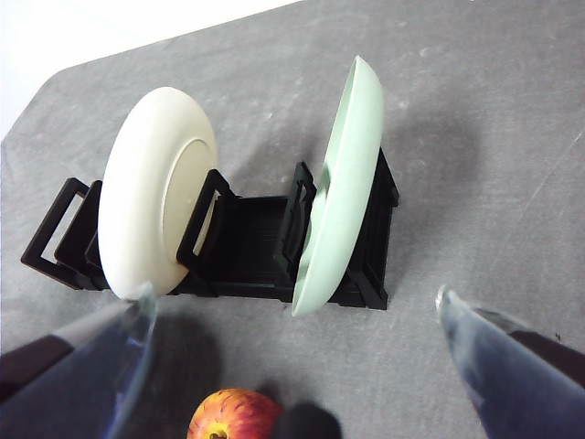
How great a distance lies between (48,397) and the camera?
3.17 inches

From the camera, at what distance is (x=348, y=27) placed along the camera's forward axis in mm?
589

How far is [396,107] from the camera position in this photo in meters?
0.471

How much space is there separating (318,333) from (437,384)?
10.6 centimetres

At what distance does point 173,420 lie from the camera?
37.3cm

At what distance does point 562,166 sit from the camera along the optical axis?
1.171 ft

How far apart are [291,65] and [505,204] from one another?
14.57 inches

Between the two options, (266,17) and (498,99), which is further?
(266,17)

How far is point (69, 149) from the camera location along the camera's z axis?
0.721 meters

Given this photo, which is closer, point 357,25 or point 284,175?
point 284,175

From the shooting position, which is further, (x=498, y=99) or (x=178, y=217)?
(x=498, y=99)

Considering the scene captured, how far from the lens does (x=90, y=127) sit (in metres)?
0.733

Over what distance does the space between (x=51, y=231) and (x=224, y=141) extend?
23.7 centimetres

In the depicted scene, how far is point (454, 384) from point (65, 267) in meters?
0.443

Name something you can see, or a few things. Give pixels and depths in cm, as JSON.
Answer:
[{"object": "cream-white plate", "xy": [155, 215], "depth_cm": 31.9}]

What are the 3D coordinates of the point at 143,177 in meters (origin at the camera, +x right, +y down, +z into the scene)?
(-0.114, -0.030, 0.302)

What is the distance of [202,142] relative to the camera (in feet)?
1.261

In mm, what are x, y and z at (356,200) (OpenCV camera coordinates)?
(32, -10, 234)
